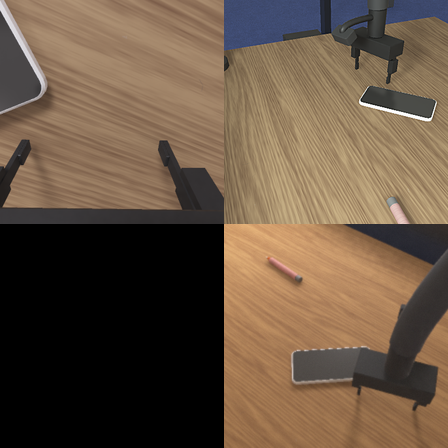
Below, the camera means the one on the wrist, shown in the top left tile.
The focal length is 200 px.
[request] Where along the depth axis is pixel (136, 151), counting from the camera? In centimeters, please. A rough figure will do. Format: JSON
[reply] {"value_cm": 15}
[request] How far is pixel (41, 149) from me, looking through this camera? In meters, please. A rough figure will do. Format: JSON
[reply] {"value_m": 0.15}
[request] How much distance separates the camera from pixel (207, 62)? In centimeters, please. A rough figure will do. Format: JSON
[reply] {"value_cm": 13}
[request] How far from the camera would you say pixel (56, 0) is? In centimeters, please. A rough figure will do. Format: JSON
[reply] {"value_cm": 11}
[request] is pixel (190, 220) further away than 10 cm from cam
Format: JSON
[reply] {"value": false}
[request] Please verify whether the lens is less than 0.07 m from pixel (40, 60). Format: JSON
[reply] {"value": false}
